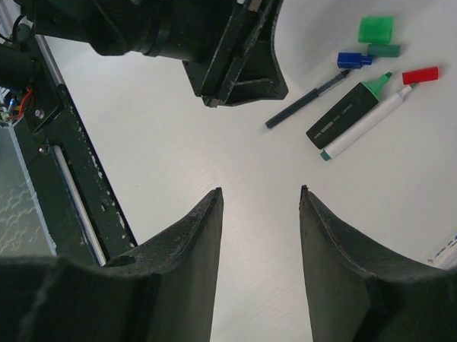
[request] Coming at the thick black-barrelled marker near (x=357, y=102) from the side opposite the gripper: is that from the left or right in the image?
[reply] Right
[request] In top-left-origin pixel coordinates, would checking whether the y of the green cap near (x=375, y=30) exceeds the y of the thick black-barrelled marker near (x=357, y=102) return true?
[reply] No
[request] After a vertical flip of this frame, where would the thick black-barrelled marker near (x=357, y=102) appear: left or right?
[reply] Right
